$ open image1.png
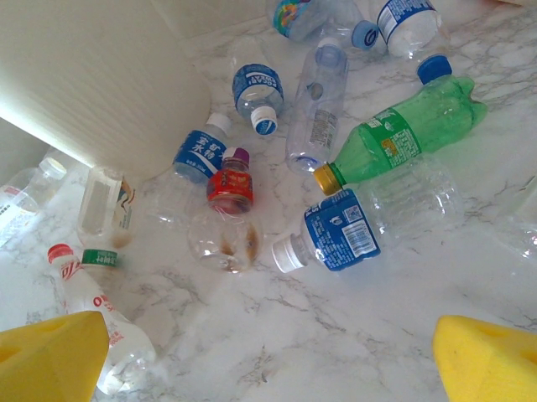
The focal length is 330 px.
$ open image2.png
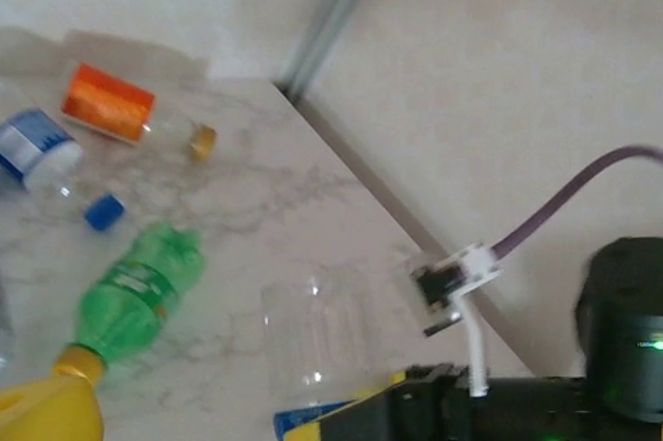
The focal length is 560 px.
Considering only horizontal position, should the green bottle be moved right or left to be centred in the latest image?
Right.

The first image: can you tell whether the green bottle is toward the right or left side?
Right.

